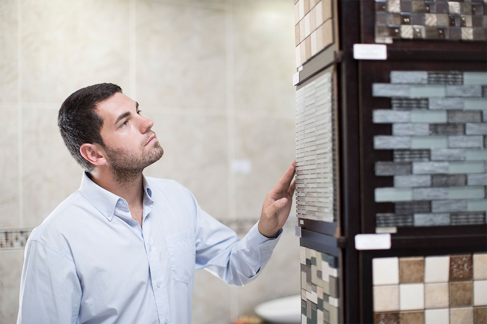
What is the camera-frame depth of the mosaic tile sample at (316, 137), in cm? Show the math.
Edges: (317, 75), (318, 220)
True size across the line of sight ≈ 34.6 cm
Size in the image = √((318 - 317)² + (220 - 75)²) = 145 px
Focal length ≈ 420 px
Depth = focal length × true size / size in the image = 420 × 34.6 / 145 = 100.2 cm
